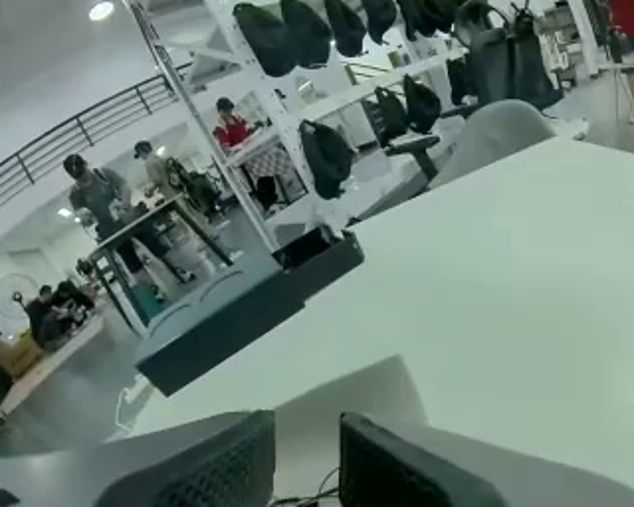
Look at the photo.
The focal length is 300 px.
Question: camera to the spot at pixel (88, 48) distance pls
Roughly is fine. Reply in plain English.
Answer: Along the camera's viewing axis, the spot at pixel (88, 48) is 4.1 metres out.

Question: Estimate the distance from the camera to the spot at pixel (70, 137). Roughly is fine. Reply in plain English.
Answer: The distance from the camera to the spot at pixel (70, 137) comes out to 4.4 metres.

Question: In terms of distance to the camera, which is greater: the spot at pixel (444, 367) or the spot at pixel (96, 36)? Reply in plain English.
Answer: Between the spot at pixel (444, 367) and the spot at pixel (96, 36), the more distant from the lens is the spot at pixel (96, 36).

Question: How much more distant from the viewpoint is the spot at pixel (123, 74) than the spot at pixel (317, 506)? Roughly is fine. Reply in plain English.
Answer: The camera's distance to the spot at pixel (123, 74) is greater than its distance to the spot at pixel (317, 506) by 4.6 metres.

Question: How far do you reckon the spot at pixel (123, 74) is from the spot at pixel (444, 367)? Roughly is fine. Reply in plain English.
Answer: The actual distance between the spot at pixel (123, 74) and the spot at pixel (444, 367) is close to 6.9 metres.

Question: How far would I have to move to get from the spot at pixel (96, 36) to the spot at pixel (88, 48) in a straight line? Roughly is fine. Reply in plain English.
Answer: A straight line from the spot at pixel (96, 36) to the spot at pixel (88, 48) would be 0.3 metres long.

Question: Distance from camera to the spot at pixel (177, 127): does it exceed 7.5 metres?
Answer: No.

